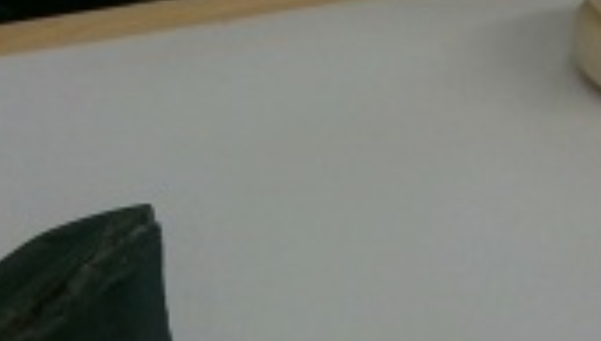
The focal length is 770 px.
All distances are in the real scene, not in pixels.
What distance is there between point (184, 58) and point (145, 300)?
31.8cm

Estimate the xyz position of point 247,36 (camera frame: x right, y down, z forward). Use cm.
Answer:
(-2.5, -6.8, 41.0)

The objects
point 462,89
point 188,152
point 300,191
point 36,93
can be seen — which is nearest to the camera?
point 300,191

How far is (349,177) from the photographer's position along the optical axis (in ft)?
0.960

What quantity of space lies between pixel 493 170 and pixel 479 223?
3.4 cm

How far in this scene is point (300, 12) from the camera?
43.2 cm

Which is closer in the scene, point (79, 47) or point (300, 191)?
point (300, 191)

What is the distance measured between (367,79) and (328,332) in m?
0.162

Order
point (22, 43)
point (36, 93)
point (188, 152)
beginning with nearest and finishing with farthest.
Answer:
point (188, 152) → point (36, 93) → point (22, 43)

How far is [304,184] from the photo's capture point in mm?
293

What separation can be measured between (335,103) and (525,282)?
0.138m

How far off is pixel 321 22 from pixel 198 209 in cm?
16.8

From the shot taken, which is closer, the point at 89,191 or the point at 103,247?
the point at 103,247

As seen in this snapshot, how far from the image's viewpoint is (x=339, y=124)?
1.072ft

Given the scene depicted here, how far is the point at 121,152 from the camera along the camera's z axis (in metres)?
0.325

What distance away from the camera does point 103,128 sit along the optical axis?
34.2 cm

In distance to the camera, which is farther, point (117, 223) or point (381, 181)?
point (381, 181)

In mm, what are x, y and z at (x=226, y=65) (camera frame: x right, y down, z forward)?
(-33, -50, 382)

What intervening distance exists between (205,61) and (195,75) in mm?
14

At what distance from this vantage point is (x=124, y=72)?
15.18 inches

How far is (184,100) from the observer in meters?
0.356

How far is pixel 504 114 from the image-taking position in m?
0.321

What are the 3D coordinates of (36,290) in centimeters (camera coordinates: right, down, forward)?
(-2.3, 1.1, 7.4)
